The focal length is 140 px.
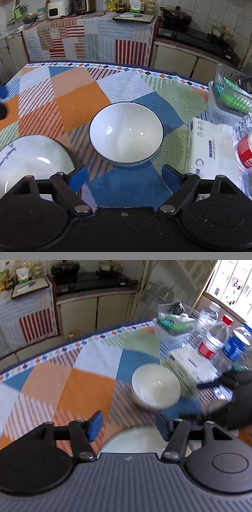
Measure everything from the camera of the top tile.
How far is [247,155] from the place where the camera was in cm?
17.7

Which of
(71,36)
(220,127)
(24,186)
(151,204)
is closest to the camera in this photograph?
(24,186)

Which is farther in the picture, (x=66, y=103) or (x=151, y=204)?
(x=66, y=103)

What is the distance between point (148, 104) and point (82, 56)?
1134 mm

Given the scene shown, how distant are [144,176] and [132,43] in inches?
41.96

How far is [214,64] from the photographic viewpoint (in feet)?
3.049

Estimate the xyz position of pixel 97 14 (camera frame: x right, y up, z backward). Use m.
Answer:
(-0.240, 0.985, -0.977)

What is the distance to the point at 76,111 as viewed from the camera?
32.7cm

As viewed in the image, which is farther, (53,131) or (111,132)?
(53,131)

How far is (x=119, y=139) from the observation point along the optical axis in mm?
264

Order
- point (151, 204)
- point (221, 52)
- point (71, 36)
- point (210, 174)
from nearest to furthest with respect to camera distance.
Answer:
point (210, 174), point (151, 204), point (221, 52), point (71, 36)

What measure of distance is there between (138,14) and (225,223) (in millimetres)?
1332

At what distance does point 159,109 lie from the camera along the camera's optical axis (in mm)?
336

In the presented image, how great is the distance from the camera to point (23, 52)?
121.4 cm

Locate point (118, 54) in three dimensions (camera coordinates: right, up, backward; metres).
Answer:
(-0.059, 0.606, -1.112)

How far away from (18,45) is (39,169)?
176.0 centimetres

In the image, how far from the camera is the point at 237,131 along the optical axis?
0.232 meters

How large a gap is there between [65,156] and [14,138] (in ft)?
0.638

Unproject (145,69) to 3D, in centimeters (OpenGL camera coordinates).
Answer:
(6.4, 18.3, -43.7)

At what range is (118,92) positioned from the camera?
367 millimetres

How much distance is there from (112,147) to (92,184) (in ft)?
0.247

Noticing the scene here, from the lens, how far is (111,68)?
1.426 feet

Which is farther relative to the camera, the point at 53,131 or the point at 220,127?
the point at 53,131
